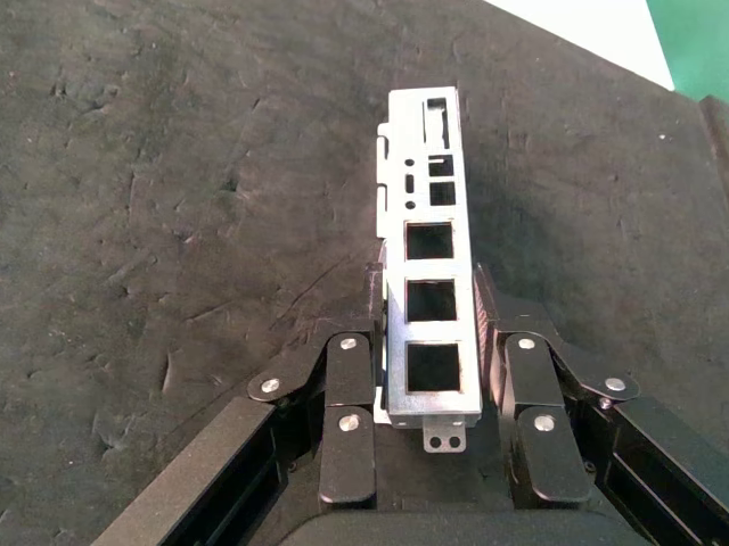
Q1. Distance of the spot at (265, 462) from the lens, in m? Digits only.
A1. 0.097

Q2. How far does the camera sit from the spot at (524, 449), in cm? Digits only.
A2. 8.4

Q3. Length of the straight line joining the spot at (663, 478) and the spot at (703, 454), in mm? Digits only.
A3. 8

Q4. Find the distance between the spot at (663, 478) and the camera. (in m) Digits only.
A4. 0.084

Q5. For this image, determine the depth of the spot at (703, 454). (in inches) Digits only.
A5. 3.2

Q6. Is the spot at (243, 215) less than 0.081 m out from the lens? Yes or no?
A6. No.

